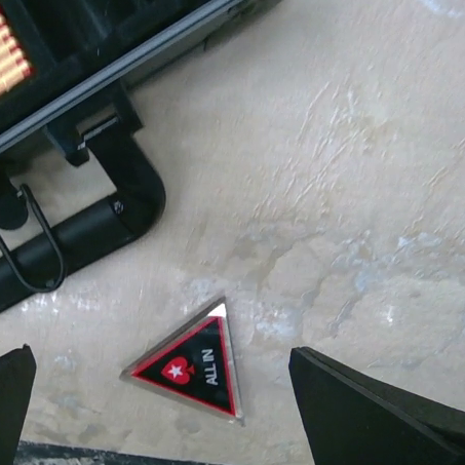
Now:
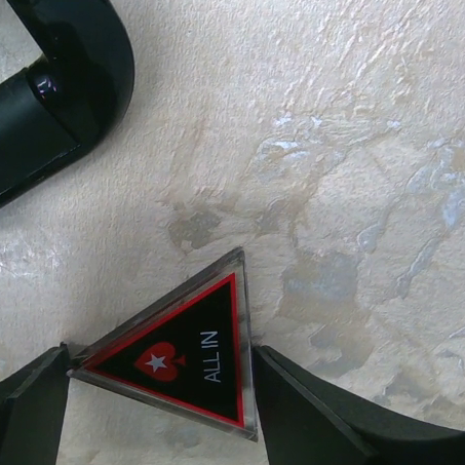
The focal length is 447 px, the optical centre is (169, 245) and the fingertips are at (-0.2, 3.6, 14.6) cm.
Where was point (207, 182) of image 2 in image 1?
[207, 257]
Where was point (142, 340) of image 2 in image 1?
[166, 355]
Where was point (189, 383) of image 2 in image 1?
[197, 385]
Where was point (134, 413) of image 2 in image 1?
[157, 405]
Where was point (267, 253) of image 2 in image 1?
[243, 303]
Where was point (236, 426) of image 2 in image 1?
[230, 415]
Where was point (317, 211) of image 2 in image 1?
[275, 279]
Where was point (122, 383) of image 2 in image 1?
[153, 383]
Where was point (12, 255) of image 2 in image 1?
[88, 295]
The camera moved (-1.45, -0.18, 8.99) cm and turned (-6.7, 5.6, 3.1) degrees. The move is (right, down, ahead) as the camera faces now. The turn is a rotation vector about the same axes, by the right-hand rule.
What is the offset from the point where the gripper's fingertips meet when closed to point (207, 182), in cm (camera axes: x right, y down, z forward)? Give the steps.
Match in image 1: (207, 257)
Lens distortion: small
Without the rotation = (207, 257) rotated by (6.7, -5.6, -3.1) degrees = (162, 204)
Disparity in x = 162 − 207 = -45 px
Pixels from centre = 162 − 169 = -7 px
Depth = (focal length × move right − pixels from centre × move ahead) / disparity = (447 × (-1.45) − (-7) × 8.99) / (-45) = (-648.15 − (-62.93)) / (-45) = -585.22 / (-45) = 13.0 cm
Right of the camera = (x − centre x) × depth / focal length = (207 − 169) × 13.0 / 447 = 1.1 cm
Down from the camera = (y − centre y) × depth / focal length = (182 − 245) × 13.0 / 447 = -1.8 cm
From the fingertips = (right, down, depth) − fingertips = (1.1, -1.8, 13.0) − (-0.2, 3.6, 14.6) = (1.3, -5.4, -1.6) cm
If I closed now, would that point be between the fingertips? no
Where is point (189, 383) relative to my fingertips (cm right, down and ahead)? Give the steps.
Match in image 1: (197, 385)
Lens distortion: small
Without the rotation = (197, 385) rotated by (6.7, -5.6, -3.1) degrees = (159, 329)
Disparity in y = 329 − 383 = -54 px
Pixels from centre = 329 − 245 = 84 px
Depth = (focal length × move down − pixels from centre × move ahead) / disparity = (447 × (-0.18) − 84 × 8.99) / (-54) = (-80.46 − 755.16) / (-54) = -835.62 / (-54) = 15.5 cm
Right of the camera = (x − centre x) × depth / focal length = (189 − 169) × 15.5 / 447 = 0.7 cm
Down from the camera = (y − centre y) × depth / focal length = (383 − 245) × 15.5 / 447 = 4.8 cm
From the fingertips = (right, down, depth) − fingertips = (0.7, 4.8, 15.5) − (-0.2, 3.6, 14.6) = (0.9, 1.2, 0.9) cm
If I closed now, would that point be between the fingertips? maybe
